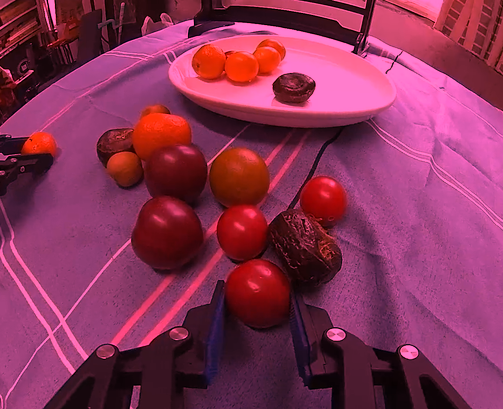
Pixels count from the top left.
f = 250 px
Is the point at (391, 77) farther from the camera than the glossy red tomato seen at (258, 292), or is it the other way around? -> the point at (391, 77)
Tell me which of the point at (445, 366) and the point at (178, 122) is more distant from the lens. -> the point at (178, 122)
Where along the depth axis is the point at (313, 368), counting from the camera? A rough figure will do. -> 6cm
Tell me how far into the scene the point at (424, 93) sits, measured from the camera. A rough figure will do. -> 31cm
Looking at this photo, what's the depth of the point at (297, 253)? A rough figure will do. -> 11cm
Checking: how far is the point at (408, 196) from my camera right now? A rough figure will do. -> 17cm
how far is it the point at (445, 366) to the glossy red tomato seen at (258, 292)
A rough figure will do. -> 13cm
